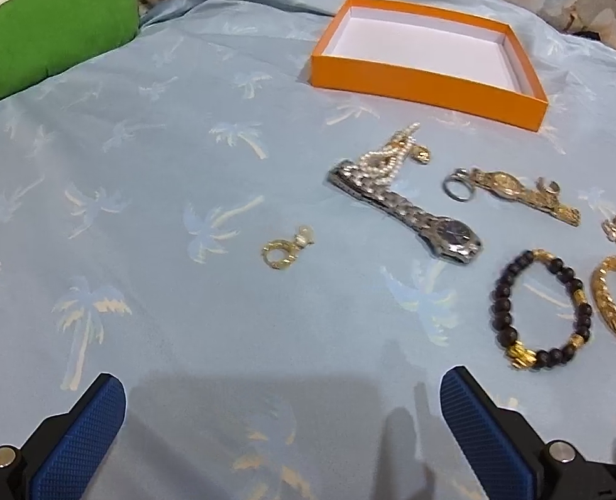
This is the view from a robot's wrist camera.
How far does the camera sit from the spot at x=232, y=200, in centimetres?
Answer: 20.4 cm
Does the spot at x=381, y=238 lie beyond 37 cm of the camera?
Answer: nope
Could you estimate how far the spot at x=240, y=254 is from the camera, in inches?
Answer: 7.0 in
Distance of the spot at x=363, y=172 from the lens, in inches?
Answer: 8.2 in
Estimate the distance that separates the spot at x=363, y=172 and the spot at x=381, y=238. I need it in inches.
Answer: 1.7 in
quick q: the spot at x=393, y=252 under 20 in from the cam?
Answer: yep
